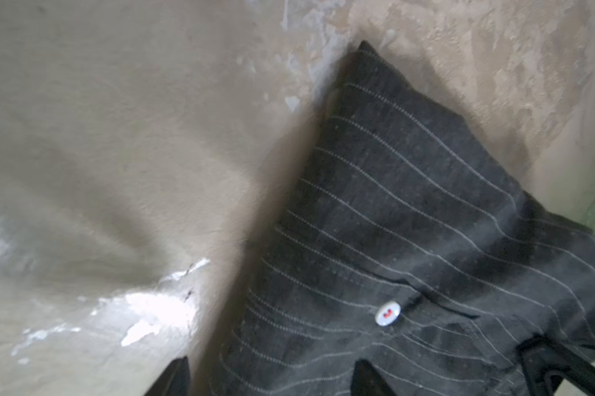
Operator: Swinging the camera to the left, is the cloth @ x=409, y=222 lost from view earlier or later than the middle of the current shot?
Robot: earlier
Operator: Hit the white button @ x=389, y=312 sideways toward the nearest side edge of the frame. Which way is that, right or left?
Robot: right
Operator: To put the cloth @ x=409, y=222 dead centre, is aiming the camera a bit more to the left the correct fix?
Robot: no
